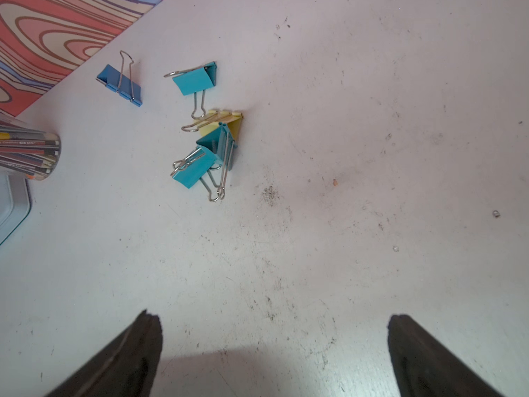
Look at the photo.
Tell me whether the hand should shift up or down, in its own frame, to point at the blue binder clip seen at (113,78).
Shift up.

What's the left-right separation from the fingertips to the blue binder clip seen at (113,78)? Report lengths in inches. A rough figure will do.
9 inches to the left, more or less.

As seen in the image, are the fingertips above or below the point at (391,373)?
In the image, the fingertips are above the point at (391,373).

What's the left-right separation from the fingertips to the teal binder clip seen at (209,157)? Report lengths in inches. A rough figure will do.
3 inches to the left, more or less.

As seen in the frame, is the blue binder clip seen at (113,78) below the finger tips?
No.

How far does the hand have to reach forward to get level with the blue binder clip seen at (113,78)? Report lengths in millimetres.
I'd say 294 millimetres.

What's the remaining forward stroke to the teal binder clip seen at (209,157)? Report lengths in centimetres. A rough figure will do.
Approximately 19 centimetres.

